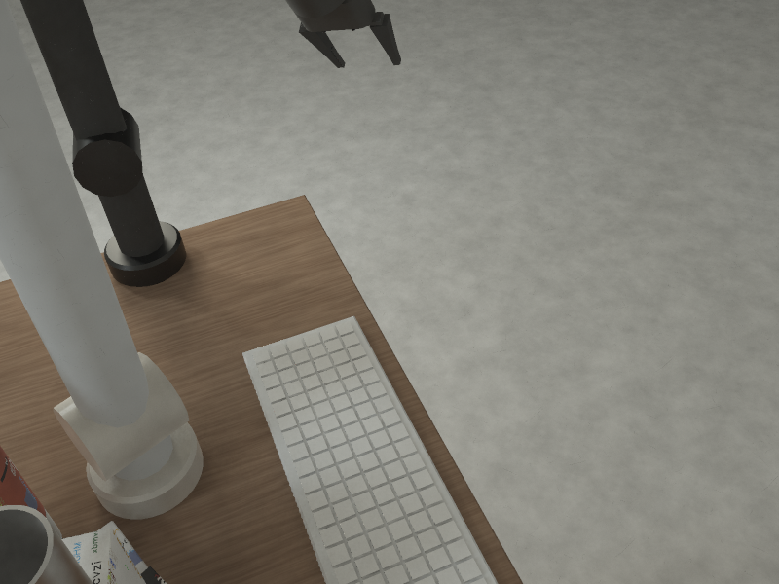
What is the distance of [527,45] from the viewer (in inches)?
103.47

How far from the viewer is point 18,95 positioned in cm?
41.5

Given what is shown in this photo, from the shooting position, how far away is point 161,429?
666 mm

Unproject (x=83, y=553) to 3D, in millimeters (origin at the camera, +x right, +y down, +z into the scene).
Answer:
(-213, 182, 535)

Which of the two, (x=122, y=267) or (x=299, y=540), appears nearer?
(x=299, y=540)

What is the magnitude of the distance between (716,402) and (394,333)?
2.196ft

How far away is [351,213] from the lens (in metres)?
2.016

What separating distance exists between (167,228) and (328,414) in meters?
0.356

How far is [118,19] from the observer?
297.5 centimetres

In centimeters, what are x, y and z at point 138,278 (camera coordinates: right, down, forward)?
(-30.1, -1.6, 92.3)

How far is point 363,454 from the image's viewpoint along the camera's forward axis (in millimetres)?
728

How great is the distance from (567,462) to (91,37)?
42.70 inches

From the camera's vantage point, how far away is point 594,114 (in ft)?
7.514

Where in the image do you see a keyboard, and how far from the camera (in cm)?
(359,464), 72.0 cm

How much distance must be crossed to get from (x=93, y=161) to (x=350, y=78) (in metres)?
1.822

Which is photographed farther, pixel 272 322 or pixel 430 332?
pixel 430 332

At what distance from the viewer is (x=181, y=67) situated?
2.661 meters

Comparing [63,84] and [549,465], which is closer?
[63,84]
